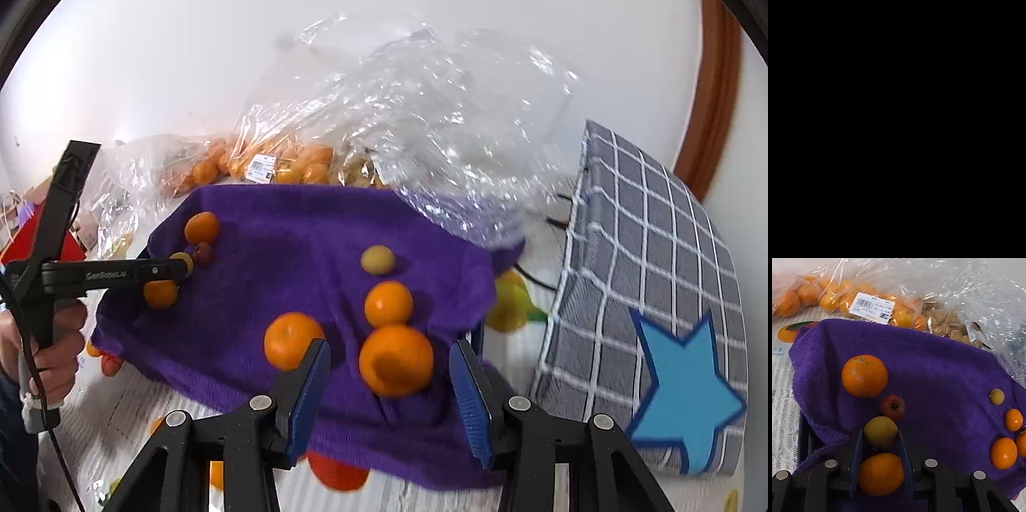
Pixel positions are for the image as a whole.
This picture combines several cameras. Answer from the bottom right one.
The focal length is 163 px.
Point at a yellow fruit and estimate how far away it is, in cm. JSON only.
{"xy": [880, 432], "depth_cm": 11.7}
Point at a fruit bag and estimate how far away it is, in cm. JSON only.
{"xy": [840, 294], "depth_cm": 20.3}
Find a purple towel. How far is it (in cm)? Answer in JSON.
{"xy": [936, 371], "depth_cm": 20.3}
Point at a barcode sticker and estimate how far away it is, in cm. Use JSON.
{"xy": [872, 307], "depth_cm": 20.8}
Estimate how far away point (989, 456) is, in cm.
15.7
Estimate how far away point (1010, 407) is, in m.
0.212
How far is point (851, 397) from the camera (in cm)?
15.1
